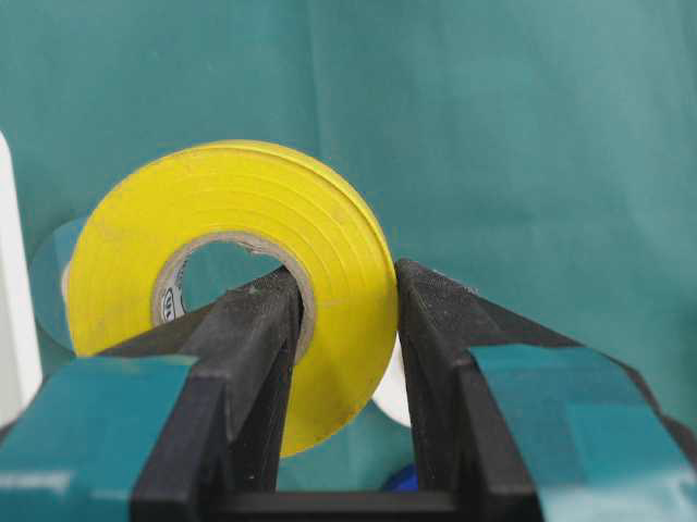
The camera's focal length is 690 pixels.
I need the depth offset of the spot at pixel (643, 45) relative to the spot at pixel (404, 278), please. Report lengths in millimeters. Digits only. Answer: 233
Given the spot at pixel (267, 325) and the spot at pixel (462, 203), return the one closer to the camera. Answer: spot at pixel (267, 325)
